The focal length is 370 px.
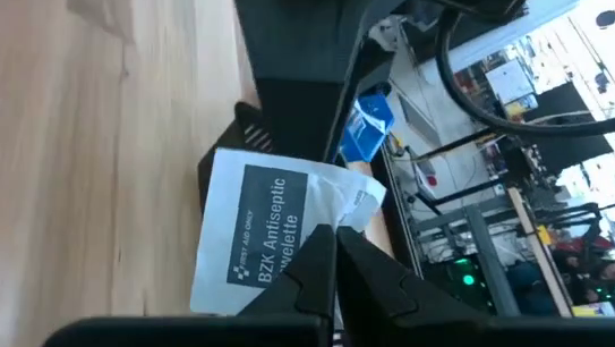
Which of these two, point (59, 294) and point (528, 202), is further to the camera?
point (528, 202)

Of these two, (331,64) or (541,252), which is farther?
(541,252)

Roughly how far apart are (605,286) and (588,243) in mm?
314

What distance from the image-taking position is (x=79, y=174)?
6.42 inches

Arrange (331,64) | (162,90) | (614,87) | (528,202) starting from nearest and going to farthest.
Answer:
(331,64) < (162,90) < (528,202) < (614,87)

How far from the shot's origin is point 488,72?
407.4 cm

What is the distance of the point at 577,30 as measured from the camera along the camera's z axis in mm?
3989

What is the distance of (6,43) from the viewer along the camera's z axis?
15.9 cm

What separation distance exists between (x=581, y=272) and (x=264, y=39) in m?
3.110

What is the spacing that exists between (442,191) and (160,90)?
3756 millimetres

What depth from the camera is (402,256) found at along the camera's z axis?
1.362ft

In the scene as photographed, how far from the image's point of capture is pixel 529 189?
9.989ft

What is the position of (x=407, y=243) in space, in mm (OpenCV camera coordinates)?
(113, 79, 419)

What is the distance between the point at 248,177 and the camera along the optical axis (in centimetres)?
10.6

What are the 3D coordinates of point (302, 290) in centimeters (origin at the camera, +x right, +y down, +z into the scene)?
(-0.1, 2.1, 6.7)

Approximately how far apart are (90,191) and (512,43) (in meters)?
4.993

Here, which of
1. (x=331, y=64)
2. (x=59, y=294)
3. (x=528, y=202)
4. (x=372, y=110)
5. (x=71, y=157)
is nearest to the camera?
(x=331, y=64)

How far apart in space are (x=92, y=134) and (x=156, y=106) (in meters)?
0.049

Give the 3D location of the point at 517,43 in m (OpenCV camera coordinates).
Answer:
(2.391, -1.480, 4.237)

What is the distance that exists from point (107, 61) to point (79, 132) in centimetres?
5.1

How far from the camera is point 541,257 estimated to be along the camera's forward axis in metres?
2.567

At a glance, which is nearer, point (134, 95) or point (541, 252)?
point (134, 95)

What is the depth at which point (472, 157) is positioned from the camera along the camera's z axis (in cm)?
381.7
